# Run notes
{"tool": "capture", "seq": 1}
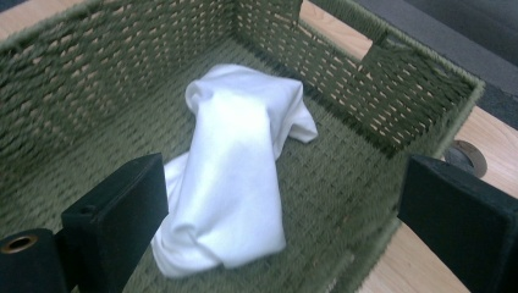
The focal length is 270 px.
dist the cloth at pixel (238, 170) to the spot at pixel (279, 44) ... 18.1 centimetres
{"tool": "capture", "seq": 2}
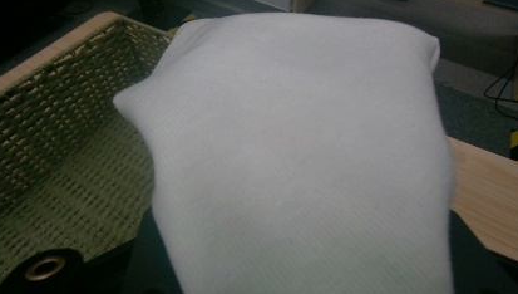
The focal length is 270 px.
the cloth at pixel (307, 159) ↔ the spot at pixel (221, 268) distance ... 2.9 centimetres
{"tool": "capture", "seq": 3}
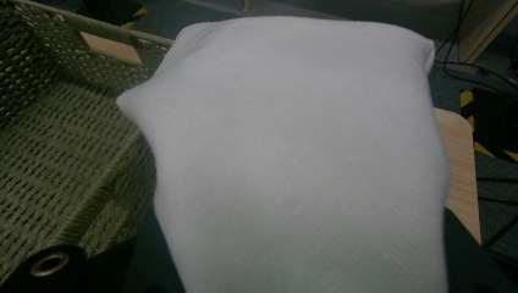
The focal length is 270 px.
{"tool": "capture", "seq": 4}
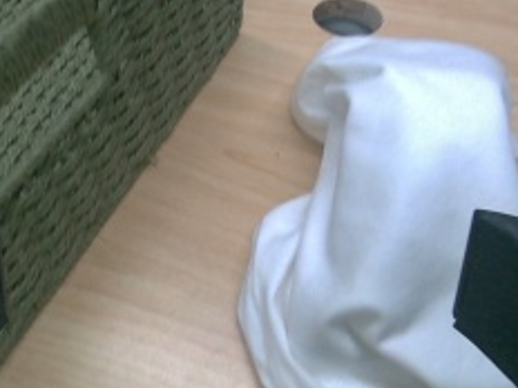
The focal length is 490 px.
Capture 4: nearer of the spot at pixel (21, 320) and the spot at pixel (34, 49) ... the spot at pixel (34, 49)
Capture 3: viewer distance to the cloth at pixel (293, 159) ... 5.9 centimetres
